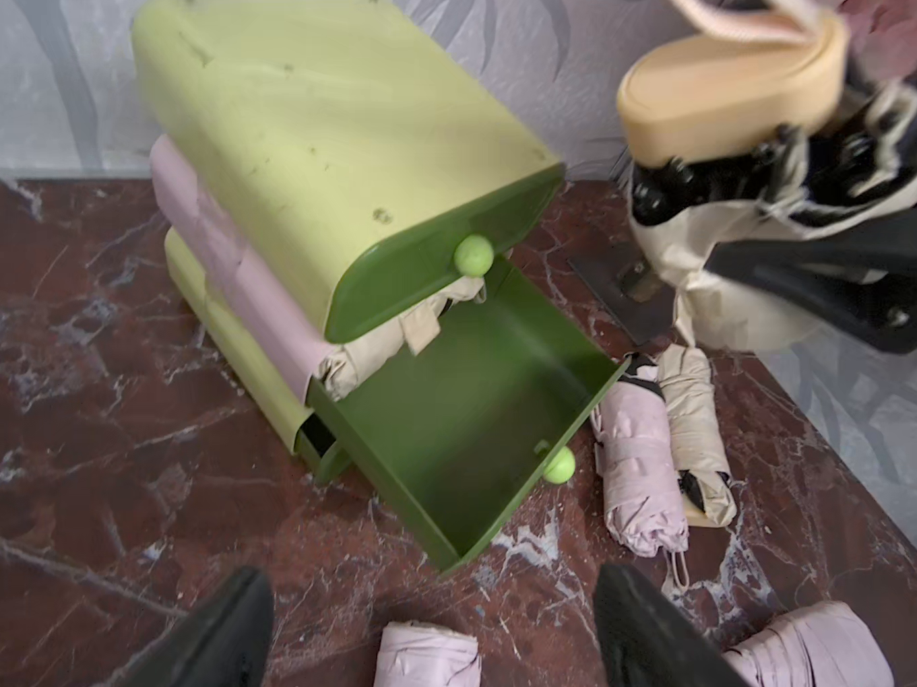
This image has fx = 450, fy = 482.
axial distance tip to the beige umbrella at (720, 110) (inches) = 2.8
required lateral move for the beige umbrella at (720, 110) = right
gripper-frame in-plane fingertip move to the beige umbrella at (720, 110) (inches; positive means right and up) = [3.0, 3.3]
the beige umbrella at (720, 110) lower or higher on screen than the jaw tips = higher
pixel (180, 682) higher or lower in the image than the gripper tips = lower
